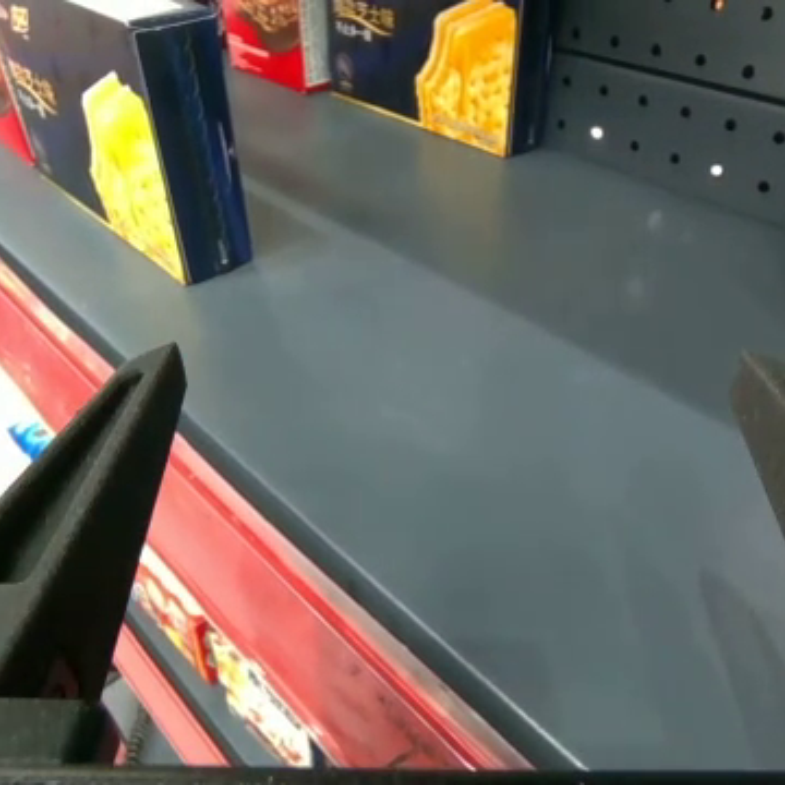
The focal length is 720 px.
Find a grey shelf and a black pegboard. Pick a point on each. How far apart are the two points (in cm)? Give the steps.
Grey shelf: pixel (437, 240), depth ~ 35.9 cm
Black pegboard: pixel (701, 121), depth ~ 38.3 cm
Offset across the image ~ 16.0 cm
Depth offset = 38.3 - 35.9 = 2.4 cm
Distance = sqrt(offset across the image**2 + depth offset**2) = sqrt(16.0**2 + 2.4**2) = 16.2 cm
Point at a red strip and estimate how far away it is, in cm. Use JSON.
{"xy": [262, 554], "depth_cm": 21.5}
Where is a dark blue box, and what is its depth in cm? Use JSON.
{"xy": [142, 131], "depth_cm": 27.3}
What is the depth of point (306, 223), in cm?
36.8
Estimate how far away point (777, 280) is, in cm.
34.0
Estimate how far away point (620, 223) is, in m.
0.379
